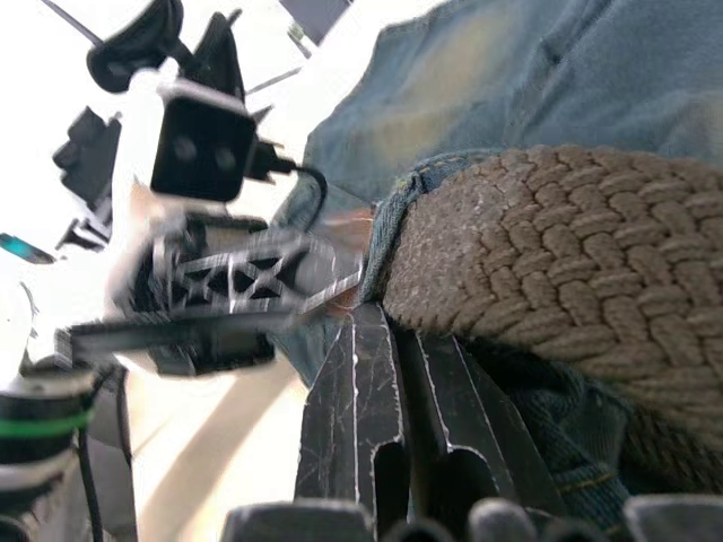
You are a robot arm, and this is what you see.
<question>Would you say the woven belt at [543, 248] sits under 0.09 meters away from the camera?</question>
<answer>Yes.</answer>
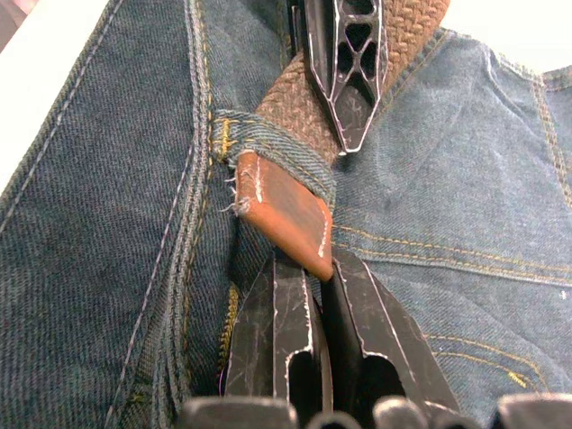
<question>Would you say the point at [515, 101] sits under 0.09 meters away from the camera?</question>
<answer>No.</answer>
